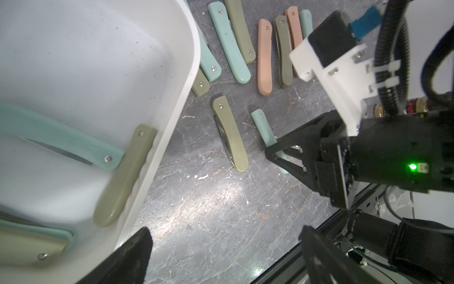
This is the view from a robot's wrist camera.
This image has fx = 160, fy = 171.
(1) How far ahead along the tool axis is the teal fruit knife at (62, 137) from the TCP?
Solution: 0.068 m.
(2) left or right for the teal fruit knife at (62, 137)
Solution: Left.
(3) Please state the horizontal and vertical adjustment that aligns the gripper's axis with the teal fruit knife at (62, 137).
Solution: 0.147 m to the left and 0.028 m up.
